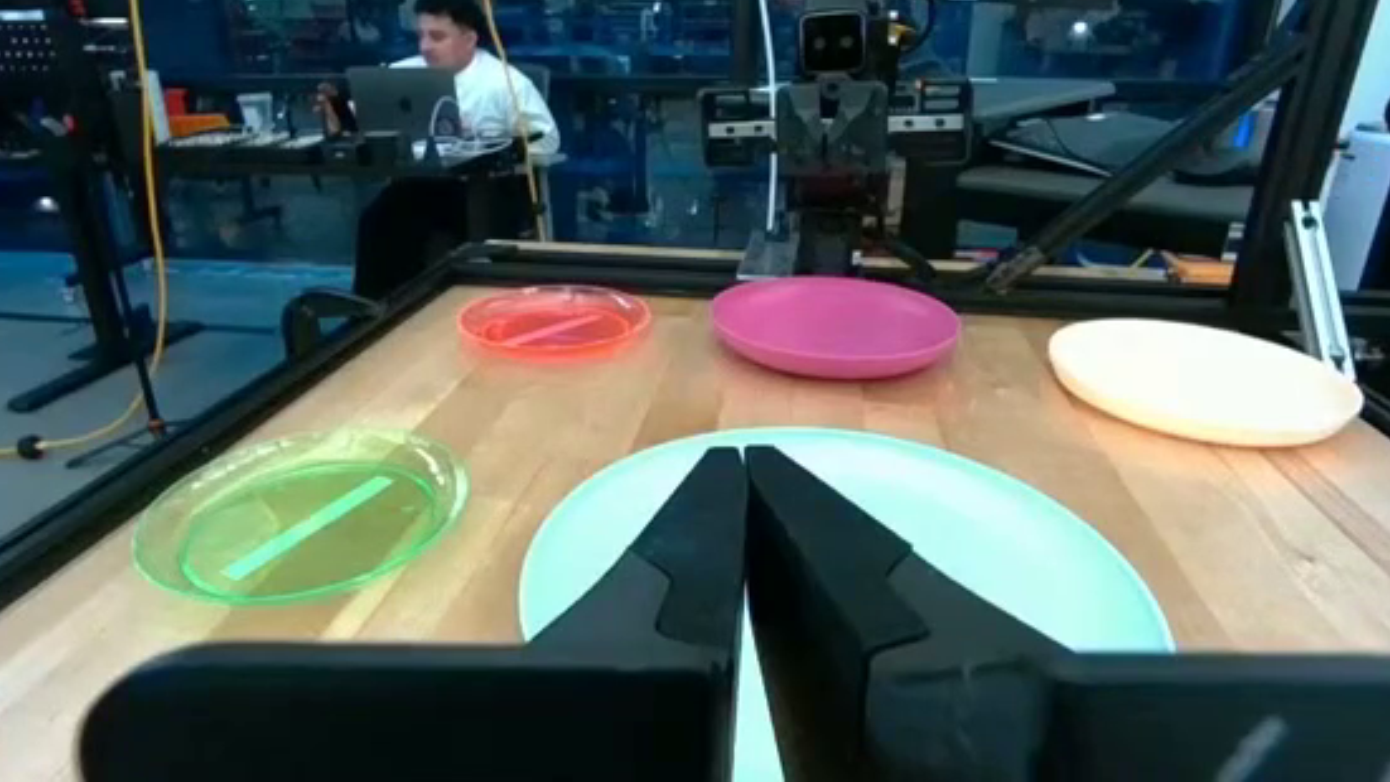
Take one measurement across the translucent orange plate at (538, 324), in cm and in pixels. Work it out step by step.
Actual size ≈ 15.2 cm
Edge pixels: (460, 321), (649, 321)
Apparent size = 649 − 460 = 189 px
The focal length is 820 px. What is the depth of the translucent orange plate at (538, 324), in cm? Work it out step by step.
Distance = focal length × actual size ÷ apparent size = 820 × 15.2 ÷ 189 = 65.9 cm
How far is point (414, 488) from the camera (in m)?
0.434
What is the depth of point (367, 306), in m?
0.650
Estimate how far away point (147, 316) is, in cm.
259.0
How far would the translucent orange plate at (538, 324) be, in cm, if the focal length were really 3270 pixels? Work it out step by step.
Distance = focal length × actual size ÷ apparent size = 3270 × 15.2 ÷ 189 = 263.0 cm
